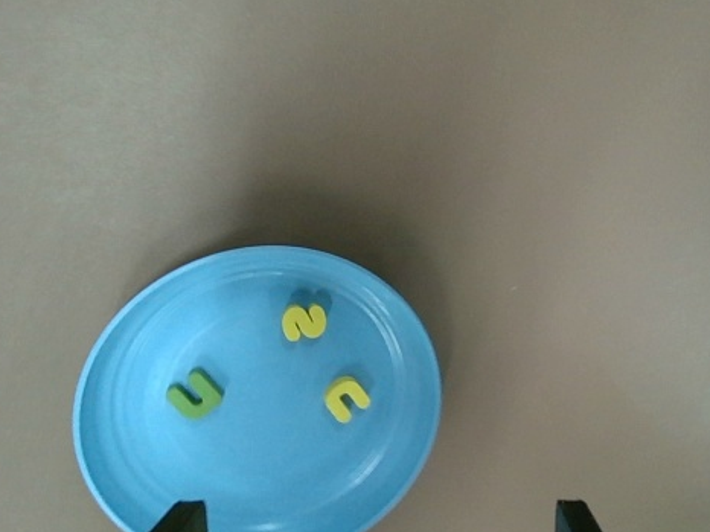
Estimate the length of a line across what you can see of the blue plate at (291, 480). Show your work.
Physical size ~ 19.6 cm
Opposite edges: (75, 408), (439, 408)
Size in pixels = 439 - 75 = 364 px
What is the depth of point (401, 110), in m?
0.330
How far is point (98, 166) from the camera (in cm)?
29.0
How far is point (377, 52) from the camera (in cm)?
31.8
